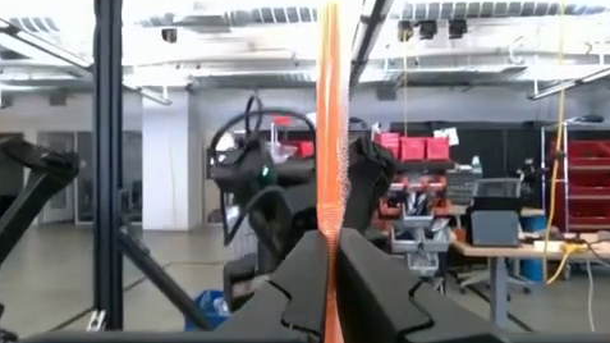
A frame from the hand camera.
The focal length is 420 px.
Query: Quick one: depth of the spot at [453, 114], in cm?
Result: Its depth is about 482 cm.
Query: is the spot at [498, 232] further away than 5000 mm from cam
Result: no
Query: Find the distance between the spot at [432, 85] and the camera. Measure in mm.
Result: Its depth is about 4839 mm.
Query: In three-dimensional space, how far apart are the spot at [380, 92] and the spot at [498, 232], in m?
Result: Around 2.91 m, point to point.
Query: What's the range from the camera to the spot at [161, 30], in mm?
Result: About 4192 mm.
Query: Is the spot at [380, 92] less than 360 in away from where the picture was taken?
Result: yes
